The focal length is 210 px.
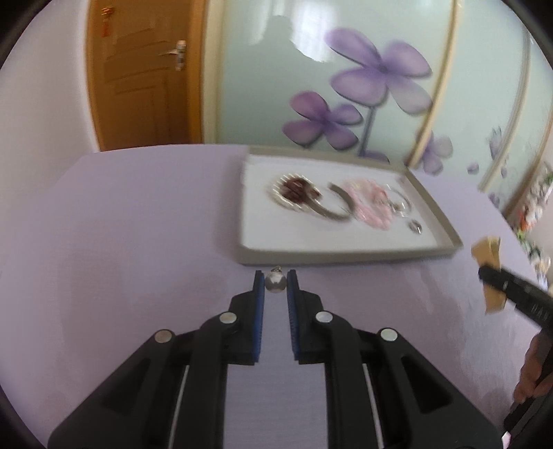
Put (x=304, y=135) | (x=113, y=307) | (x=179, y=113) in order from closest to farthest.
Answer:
(x=113, y=307) → (x=304, y=135) → (x=179, y=113)

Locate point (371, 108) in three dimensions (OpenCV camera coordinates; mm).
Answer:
(332, -406, 603)

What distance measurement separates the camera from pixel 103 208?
213 mm

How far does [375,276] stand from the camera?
0.633 feet

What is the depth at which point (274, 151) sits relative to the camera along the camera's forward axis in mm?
307

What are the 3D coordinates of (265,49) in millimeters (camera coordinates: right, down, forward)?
(-31, -509, 459)

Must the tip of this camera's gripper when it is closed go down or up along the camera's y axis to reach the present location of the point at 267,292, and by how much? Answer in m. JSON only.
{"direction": "down", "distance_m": 0.021}

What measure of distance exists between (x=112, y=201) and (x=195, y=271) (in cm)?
17.2

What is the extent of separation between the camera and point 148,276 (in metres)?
0.16

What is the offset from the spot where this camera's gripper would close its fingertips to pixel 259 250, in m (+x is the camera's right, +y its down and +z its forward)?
(-0.013, -0.015, 0.039)

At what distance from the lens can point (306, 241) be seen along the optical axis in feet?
0.71

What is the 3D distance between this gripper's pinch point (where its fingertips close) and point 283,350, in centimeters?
5.9

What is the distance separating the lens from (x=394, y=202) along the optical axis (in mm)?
289

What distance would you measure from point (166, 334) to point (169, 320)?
9.8 centimetres

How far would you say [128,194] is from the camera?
0.24 m

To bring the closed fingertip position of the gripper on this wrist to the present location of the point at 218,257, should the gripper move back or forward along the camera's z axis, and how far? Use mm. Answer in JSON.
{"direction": "forward", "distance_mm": 60}

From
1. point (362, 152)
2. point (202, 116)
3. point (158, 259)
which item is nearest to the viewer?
point (158, 259)

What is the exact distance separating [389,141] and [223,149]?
67.0cm

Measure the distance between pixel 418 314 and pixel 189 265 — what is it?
0.750 ft

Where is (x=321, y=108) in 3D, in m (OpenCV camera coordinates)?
(0.149, -0.383, 0.610)

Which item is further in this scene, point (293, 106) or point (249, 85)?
point (293, 106)

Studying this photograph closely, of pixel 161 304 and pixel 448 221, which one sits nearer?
pixel 161 304

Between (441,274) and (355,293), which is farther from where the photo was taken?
(441,274)

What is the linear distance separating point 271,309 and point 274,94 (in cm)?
62.7

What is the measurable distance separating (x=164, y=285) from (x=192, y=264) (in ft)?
0.11

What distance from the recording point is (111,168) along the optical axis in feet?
0.90

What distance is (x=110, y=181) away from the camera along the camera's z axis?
0.25m
